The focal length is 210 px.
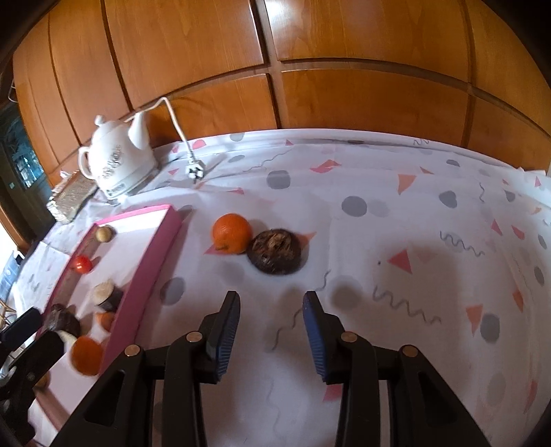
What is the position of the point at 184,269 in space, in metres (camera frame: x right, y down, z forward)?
(-0.085, 0.029, 0.195)

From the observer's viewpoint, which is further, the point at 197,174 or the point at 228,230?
the point at 197,174

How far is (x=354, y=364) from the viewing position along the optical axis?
61mm

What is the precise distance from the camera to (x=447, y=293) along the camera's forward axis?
134 mm

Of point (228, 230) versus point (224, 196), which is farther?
point (224, 196)

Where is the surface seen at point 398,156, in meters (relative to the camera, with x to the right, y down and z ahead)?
(0.208, -0.136, 0.278)

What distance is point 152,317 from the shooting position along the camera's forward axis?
0.533ft

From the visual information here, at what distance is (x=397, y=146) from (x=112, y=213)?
543mm

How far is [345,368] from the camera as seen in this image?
0.065m

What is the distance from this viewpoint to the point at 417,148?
0.929ft

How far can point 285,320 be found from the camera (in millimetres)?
152

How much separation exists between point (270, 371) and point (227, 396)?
0.036m

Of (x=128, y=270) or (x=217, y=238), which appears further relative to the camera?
(x=128, y=270)

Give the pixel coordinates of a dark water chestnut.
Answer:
[276,252]

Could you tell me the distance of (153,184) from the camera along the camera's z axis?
352 millimetres

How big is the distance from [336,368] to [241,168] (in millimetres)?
312

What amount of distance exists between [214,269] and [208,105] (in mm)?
354

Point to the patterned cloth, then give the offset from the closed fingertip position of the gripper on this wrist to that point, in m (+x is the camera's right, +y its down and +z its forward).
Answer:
(413, 241), offset (0.145, -0.035, 0.051)

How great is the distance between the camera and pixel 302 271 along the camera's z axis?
181mm
